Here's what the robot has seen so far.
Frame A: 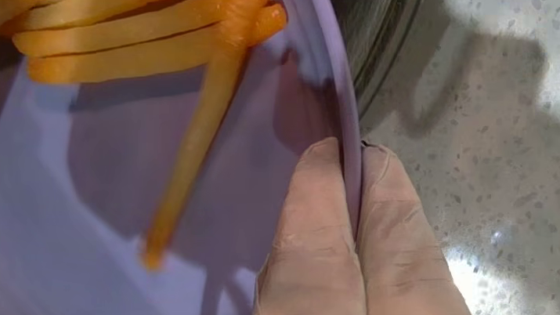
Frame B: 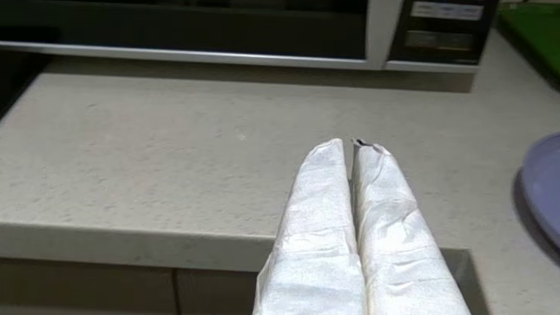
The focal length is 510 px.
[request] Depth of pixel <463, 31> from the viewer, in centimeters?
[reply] Judging by eye, pixel <463, 31> is 47.4 cm from the camera.
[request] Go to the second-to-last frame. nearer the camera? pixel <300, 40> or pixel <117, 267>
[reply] Between pixel <300, 40> and pixel <117, 267>, the one more in the foreground is pixel <300, 40>.
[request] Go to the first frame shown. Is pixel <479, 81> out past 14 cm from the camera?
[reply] yes
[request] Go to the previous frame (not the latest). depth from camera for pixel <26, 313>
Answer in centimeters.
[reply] Seen from the camera, pixel <26, 313> lies at a depth of 19.1 cm.
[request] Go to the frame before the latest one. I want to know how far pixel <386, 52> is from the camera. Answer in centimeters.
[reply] The distance between the lens and pixel <386, 52> is 19.4 cm.
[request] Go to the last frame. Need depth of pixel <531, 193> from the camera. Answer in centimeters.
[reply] The range from the camera to pixel <531, 193> is 37.6 cm.
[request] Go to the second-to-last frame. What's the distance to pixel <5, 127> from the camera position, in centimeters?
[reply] The scene depth at pixel <5, 127> is 19.6 cm.
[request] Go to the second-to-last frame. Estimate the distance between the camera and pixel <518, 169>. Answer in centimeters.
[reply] Pixel <518, 169> is at a depth of 18.4 cm.
